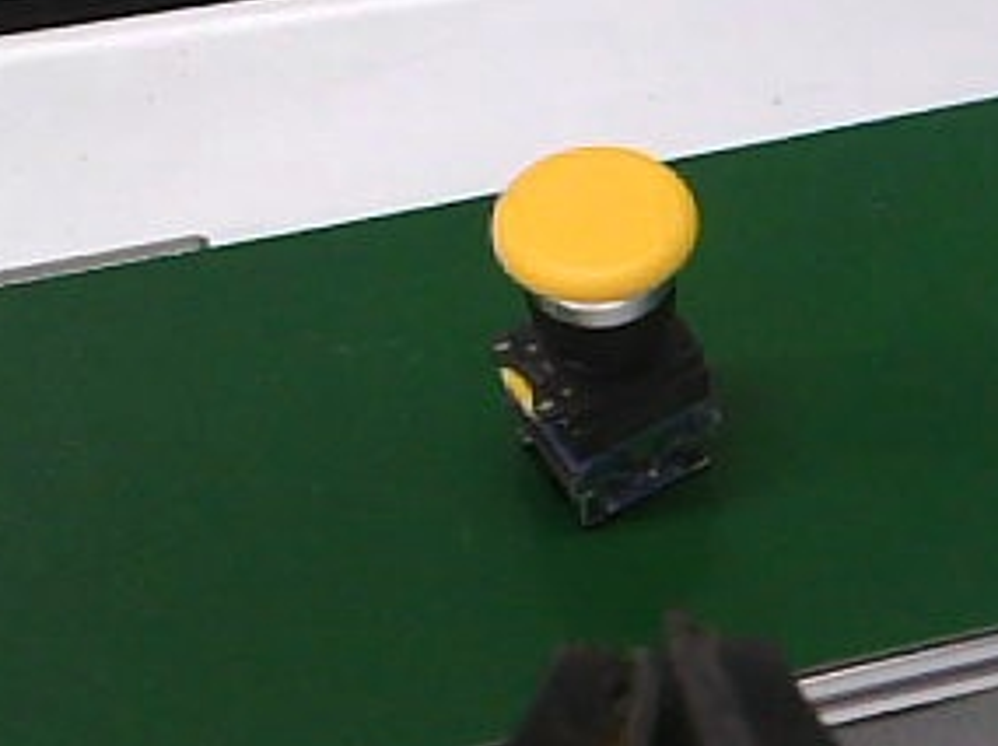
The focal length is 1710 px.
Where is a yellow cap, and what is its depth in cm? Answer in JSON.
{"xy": [597, 222], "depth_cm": 31.1}
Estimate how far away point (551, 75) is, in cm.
55.6
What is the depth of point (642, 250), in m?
0.306
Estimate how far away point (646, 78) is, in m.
0.553
